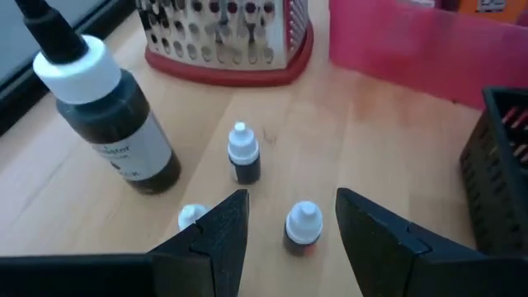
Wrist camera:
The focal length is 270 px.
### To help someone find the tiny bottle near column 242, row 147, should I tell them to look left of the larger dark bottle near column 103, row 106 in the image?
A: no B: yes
A

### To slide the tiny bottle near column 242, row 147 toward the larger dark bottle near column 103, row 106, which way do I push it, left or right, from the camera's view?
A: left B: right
A

